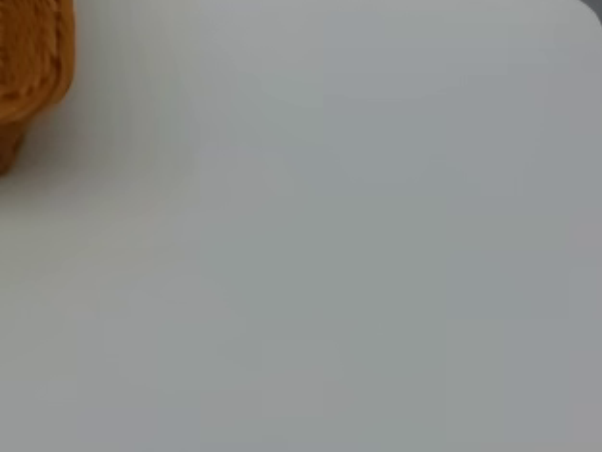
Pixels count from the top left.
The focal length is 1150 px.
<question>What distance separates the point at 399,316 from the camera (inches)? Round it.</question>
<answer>20</answer>
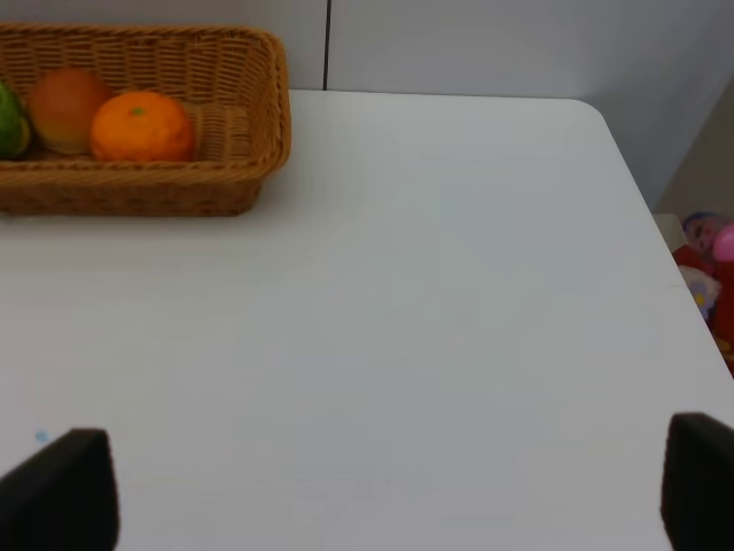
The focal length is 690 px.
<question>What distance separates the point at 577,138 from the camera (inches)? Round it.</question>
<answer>26</answer>
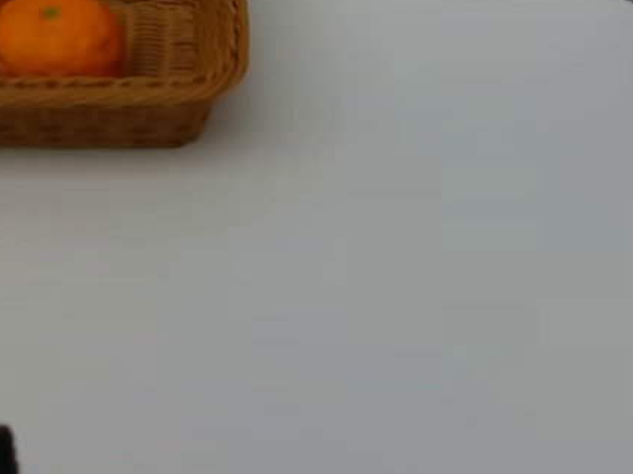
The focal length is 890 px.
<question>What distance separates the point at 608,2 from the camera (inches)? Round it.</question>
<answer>27</answer>
